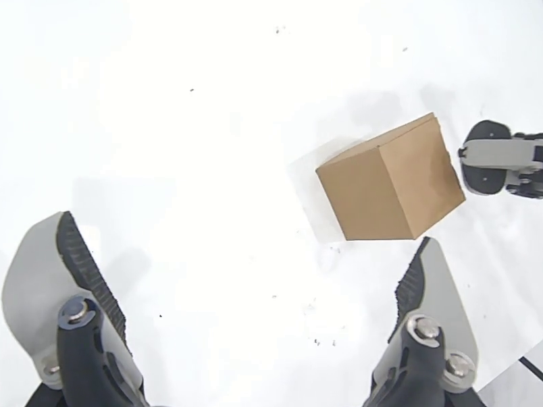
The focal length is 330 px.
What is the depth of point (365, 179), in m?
0.27
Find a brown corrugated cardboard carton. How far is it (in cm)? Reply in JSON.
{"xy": [392, 185], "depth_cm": 24.7}
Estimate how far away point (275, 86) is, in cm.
29.8
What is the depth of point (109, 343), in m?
0.08
